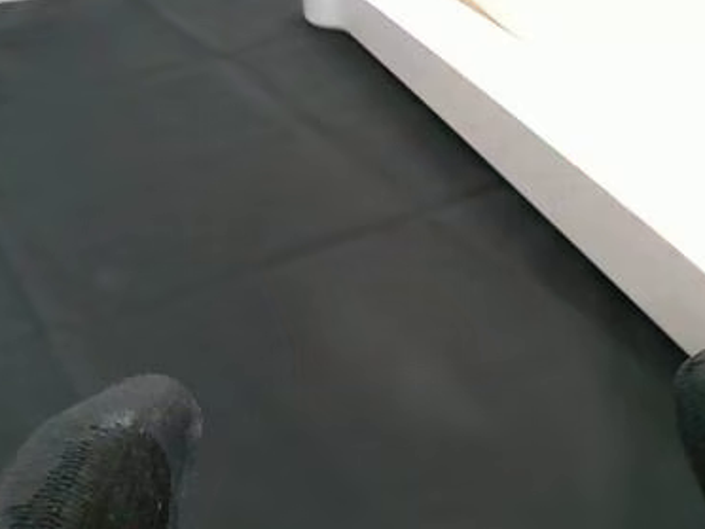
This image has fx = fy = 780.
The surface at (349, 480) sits 24.4 cm from the camera.
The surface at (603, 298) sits 31.7 cm from the camera.
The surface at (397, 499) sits 23.8 cm from the camera.
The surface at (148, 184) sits 38.1 cm from the camera.
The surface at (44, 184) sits 38.1 cm from the camera.
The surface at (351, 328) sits 30.1 cm from the camera.
